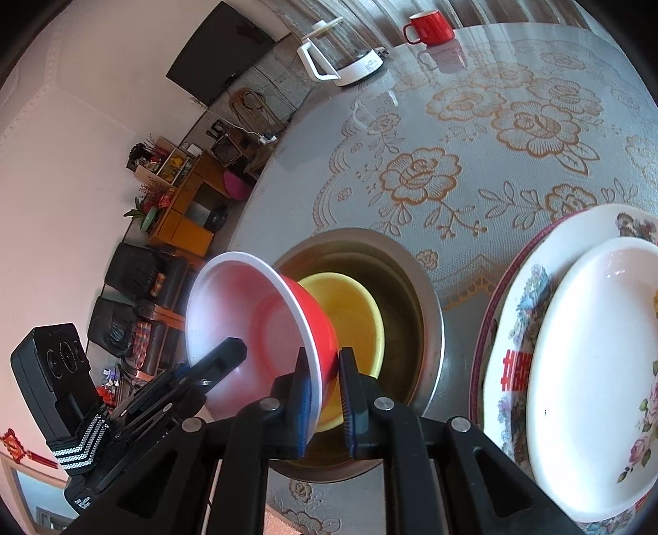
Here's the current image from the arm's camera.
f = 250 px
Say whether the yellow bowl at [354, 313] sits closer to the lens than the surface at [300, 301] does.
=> No.
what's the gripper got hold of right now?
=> it's gripping the rim of a bowl that's red on the outside and pale pink inside.
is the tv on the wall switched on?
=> no, its screen is dark.
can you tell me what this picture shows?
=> a black gripper holds a bowl over a metal basin on a table with a floral cover, with plates, a red mug and a kettle nearby and a room with a desk, chairs and a tv behind.
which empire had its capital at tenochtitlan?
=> the aztec empire
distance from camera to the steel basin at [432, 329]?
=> Approximately 11.3 centimeters.
